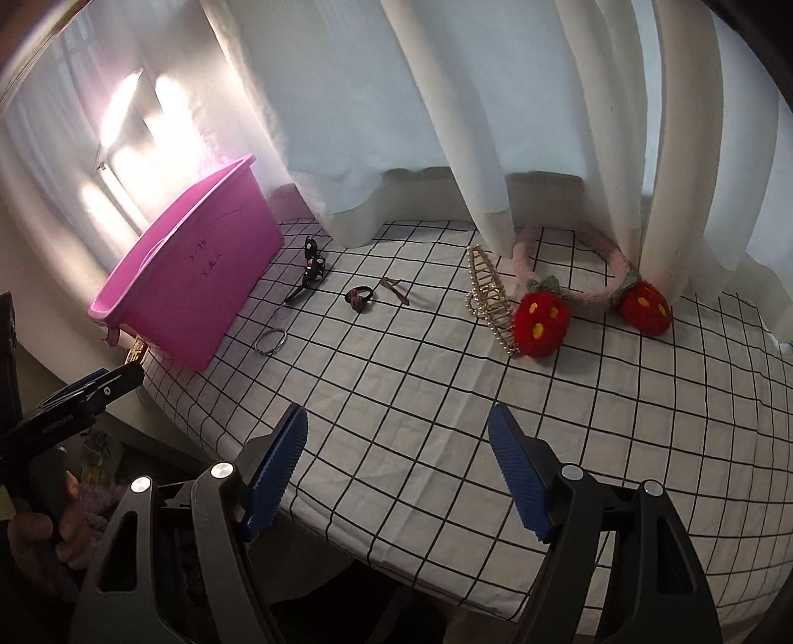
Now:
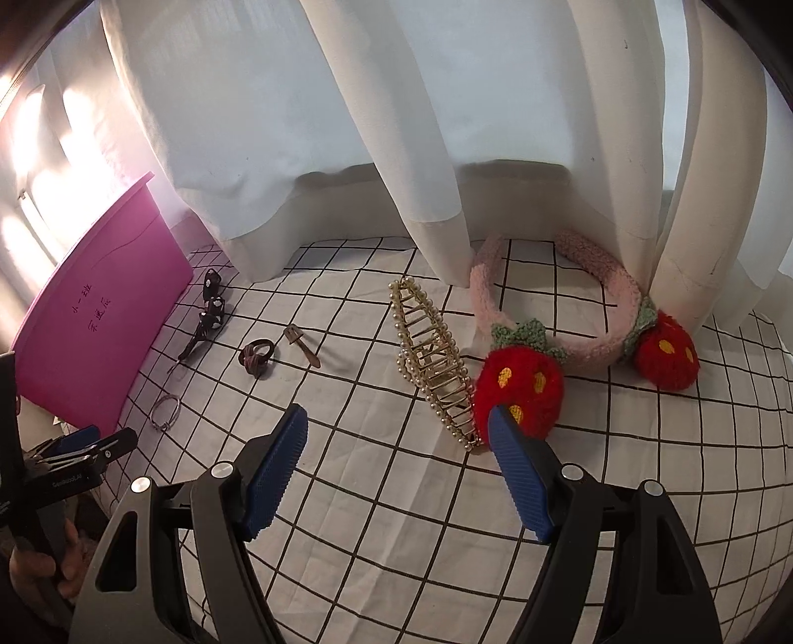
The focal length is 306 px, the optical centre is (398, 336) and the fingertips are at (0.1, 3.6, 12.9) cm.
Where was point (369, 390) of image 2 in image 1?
[446, 319]
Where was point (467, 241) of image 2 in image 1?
[512, 227]
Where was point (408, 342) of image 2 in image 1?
[477, 283]
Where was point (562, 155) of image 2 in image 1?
[579, 170]
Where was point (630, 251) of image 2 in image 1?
[623, 238]
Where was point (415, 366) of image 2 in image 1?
[480, 299]
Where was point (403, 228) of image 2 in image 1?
[467, 215]
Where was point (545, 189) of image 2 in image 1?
[568, 194]
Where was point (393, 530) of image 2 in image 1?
[461, 404]
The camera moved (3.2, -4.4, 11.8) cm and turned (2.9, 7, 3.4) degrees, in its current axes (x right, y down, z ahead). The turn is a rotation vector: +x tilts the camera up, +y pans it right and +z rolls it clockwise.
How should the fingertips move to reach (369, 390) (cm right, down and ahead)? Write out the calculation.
In image 1: (446, 319)
Lens distortion: small
With the camera's turn undone = (446, 319) rotated by (-2.9, -7, -3.4) degrees = (408, 333)
Parallax in y = 333 − 390 = -57 px
Pixels from centre = 333 − 336 = -3 px
Depth = (focal length × move down − pixels from centre × move ahead) ÷ parallax = (306 × (-4.4) − (-3) × 11.8) ÷ (-57) = (-1346.4 − (-35.4)) ÷ (-57) = -1311 ÷ (-57) = 23.0 cm
Right of the camera = (x − centre x) × depth ÷ focal length = (369 − 398) × 23.0 ÷ 306 = -2.2 cm
Down from the camera = (y − centre y) × depth ÷ focal length = (390 − 336) × 23.0 ÷ 306 = 4.1 cm
Offset = (right, down, depth) − fingertips = (-2.2, 4.1, 23.0) − (0.1, 3.6, 12.9) = (-2.3, 0.5, 10.1) cm
Would closing now pinch that exact spot? no
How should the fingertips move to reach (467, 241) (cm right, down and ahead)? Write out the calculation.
In image 1: (512, 227)
Lens distortion: small
With the camera's turn undone = (512, 227) rotated by (-2.9, -7, -3.4) degrees = (464, 243)
Parallax in x = 464 − 467 = -3 px, too small to triangulate
Depth ≈ 23.6 cm
Right of the camera ≈ 5.6 cm
Down from the camera ≈ -7.7 cm
Offset = (right, down, depth) − fingertips = (5.6, -7.7, 23.6) − (0.1, 3.6, 12.9) = (5.5, -11.3, 10.7) cm
Would closing now pinch that exact spot? no
